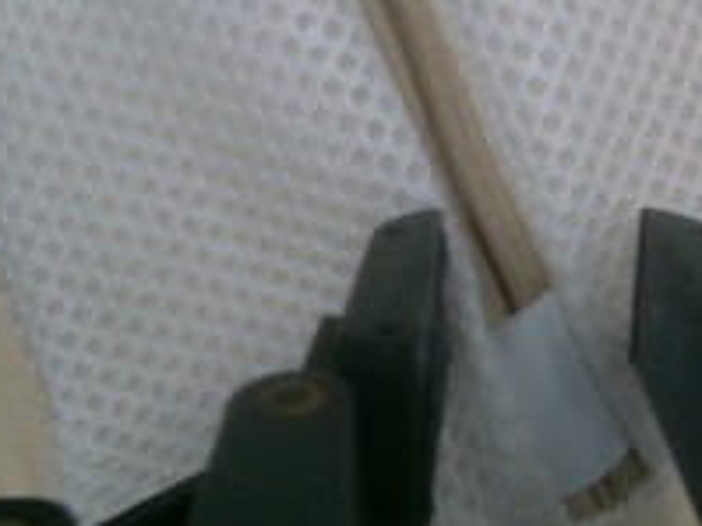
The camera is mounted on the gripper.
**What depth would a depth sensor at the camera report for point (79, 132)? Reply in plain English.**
Looks like 11 centimeters.

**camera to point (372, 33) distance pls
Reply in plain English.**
It's roughly 10 centimeters from the lens.

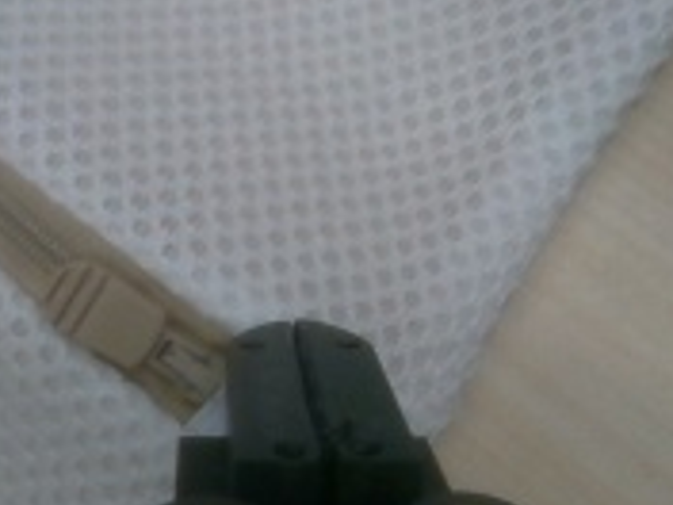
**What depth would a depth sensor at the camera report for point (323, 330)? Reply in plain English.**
Looks like 10 centimeters.

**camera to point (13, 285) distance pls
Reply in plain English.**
It's roughly 11 centimeters from the lens.

